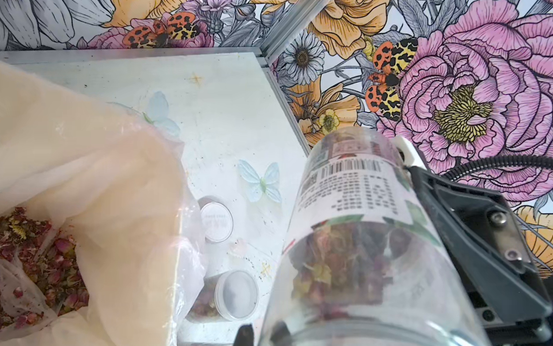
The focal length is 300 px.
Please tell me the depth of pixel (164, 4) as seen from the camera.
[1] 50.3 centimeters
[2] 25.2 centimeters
[1] 50.3 centimeters
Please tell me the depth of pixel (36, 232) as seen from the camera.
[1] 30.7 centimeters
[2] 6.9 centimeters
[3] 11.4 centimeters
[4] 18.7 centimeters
[1] 30.7 centimeters
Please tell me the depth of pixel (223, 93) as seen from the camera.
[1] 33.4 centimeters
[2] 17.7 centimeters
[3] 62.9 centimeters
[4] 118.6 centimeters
[3] 62.9 centimeters
